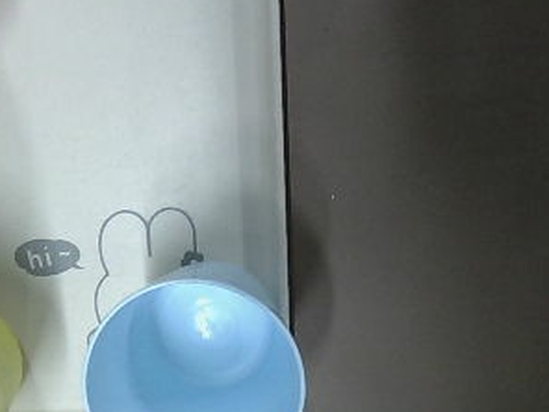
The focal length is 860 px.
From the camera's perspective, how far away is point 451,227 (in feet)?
1.21

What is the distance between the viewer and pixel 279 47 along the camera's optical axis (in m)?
0.35

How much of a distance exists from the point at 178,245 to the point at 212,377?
59mm

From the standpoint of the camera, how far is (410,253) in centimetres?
36.9

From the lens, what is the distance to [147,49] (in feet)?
1.17

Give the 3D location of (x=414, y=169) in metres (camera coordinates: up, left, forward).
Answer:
(0.015, -0.058, 0.364)

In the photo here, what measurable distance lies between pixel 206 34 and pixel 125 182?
70 millimetres

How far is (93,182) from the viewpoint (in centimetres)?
36.4

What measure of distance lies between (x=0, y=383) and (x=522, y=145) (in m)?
0.23

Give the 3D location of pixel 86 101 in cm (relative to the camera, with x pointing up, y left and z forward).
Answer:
(4.3, 7.8, 36.0)

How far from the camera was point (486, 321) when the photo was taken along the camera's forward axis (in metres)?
0.37

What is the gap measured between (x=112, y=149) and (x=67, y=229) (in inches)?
1.56

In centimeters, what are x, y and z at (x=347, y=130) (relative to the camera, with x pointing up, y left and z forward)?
(3.1, -3.0, 36.3)

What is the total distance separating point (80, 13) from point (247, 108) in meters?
0.08

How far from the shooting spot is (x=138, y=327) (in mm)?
346

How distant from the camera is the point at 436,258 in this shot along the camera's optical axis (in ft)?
1.21

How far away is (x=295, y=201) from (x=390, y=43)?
7.4 cm

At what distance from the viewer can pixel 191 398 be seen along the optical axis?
35.5 cm
